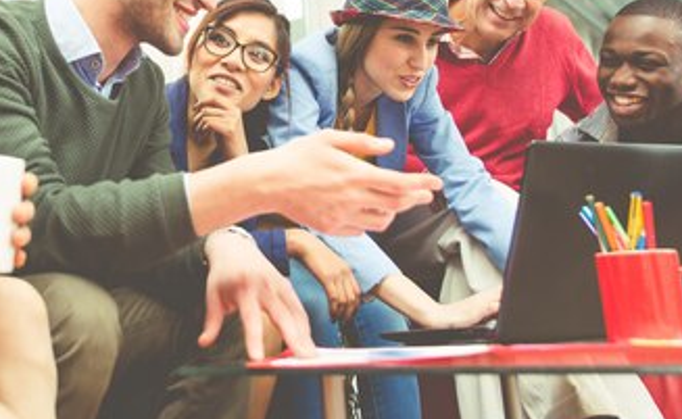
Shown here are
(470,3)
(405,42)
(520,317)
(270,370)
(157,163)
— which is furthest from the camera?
(470,3)

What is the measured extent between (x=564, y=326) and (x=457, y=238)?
3.05 ft

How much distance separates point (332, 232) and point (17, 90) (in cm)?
50

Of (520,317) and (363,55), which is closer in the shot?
(520,317)

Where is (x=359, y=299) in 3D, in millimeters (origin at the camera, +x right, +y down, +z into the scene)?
(33, 169, 1815)

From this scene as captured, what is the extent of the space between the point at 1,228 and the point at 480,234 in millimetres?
1483

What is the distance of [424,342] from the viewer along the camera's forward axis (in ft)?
4.70

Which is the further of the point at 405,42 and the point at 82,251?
the point at 405,42

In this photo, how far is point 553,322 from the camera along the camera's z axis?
4.08 feet

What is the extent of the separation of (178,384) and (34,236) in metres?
0.37

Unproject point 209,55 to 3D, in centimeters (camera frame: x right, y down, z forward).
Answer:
(-27, -32, 188)

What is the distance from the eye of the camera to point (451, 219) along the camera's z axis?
224cm

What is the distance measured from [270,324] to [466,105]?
137cm

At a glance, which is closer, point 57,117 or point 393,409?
point 57,117

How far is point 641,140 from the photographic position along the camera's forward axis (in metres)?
2.41

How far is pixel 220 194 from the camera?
3.59 feet

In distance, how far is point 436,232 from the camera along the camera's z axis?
2227 mm

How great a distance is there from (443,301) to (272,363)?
117 centimetres

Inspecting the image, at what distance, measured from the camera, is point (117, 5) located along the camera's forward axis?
1.55m

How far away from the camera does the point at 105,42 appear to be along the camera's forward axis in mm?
1539

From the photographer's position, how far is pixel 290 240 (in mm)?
1799

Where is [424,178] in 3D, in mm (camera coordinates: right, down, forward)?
(89, -35, 1032)

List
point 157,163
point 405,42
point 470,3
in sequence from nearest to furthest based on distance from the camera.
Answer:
point 157,163 < point 405,42 < point 470,3
